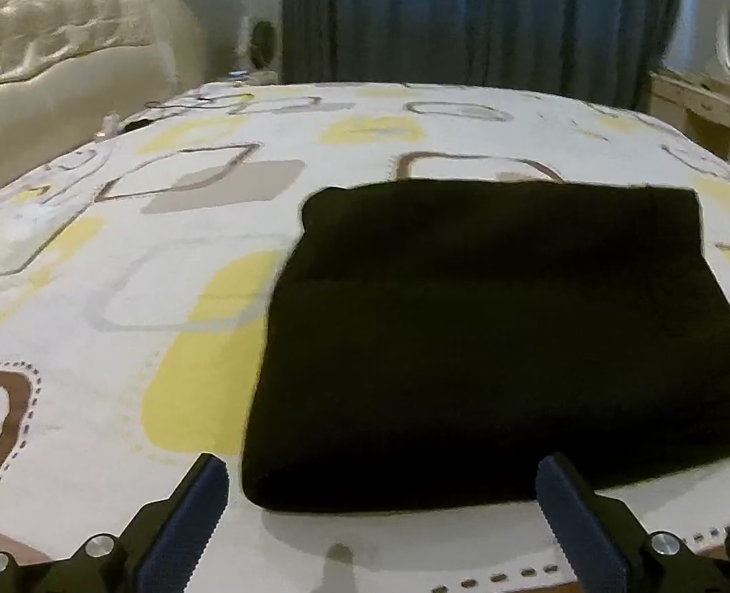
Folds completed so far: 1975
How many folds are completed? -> 1975 folds
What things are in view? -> Bed, patterned sheet, dark folded cloth, headboard, curtains, gripper fingers
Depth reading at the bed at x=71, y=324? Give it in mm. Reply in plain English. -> From the lens, the bed at x=71, y=324 is about 284 millimetres away.
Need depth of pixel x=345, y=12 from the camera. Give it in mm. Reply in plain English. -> The distance from the camera to pixel x=345, y=12 is 2476 millimetres.
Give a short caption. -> Dark folded cloth on a patterned bed
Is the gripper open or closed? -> Open
